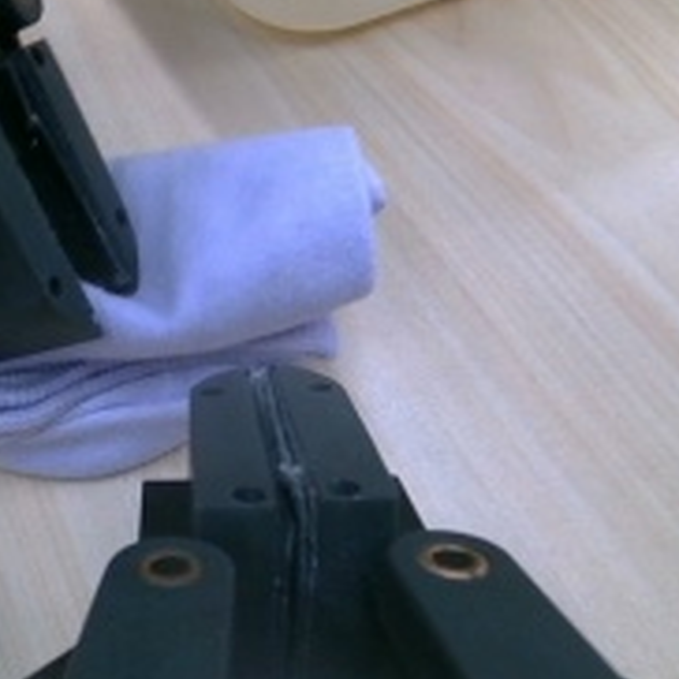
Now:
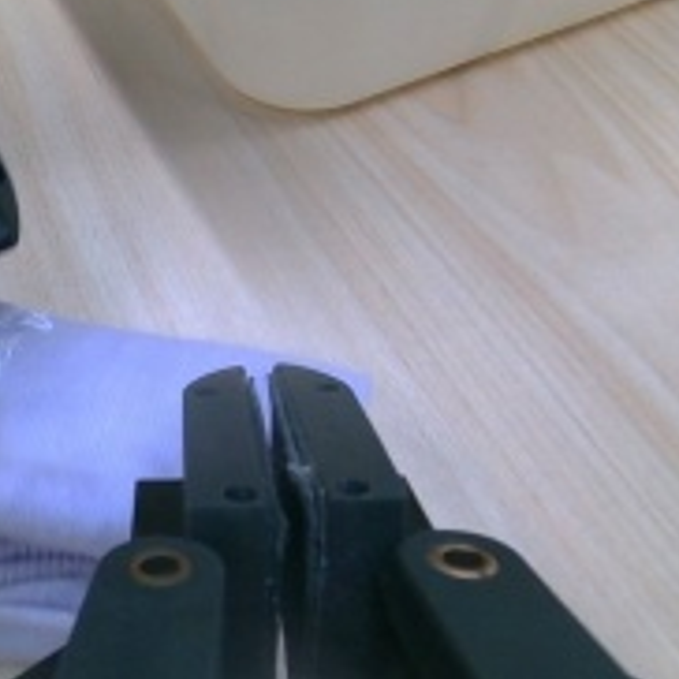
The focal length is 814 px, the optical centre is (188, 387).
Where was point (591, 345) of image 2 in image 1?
[584, 241]
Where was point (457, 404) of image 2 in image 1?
[456, 293]
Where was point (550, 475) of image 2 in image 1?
[545, 355]
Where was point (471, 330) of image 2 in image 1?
[470, 228]
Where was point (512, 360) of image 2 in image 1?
[509, 254]
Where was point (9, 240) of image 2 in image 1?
moved
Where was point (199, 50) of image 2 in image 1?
out of view
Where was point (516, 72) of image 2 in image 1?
out of view
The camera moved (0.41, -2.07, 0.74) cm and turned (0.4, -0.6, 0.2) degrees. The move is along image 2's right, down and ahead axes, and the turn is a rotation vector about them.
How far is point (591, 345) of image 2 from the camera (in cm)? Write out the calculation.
Same point in image 1: (584, 241)
Lens distortion: small
With the camera's turn undone = (584, 241) rotated by (-0.4, 0.6, -0.2) degrees = (594, 245)
Shift in y = 245 - 345 = -100 px
Pixels from centre = 245 - 387 = -142 px
Depth = (focal length * move down - pixels from centre * move ahead) / shift = (814 * (-2.07) - (-142) * 0.74) / (-100) = (-1684.98 - (-105.08)) / (-100) = -1579.9 / (-100) = 15.8 cm
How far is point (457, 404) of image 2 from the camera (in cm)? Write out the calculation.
Same point in image 1: (456, 293)
Lens distortion: small
With the camera's turn undone = (456, 293) rotated by (-0.4, 0.6, -0.2) degrees = (465, 297)
Shift in y = 297 - 404 = -107 px
Pixels from centre = 297 - 387 = -90 px
Depth = (focal length * move down - pixels from centre * move ahead) / shift = (814 * (-2.07) - (-90) * 0.74) / (-107) = (-1684.98 - (-66.6)) / (-107) = -1618.38 / (-107) = 15.1 cm
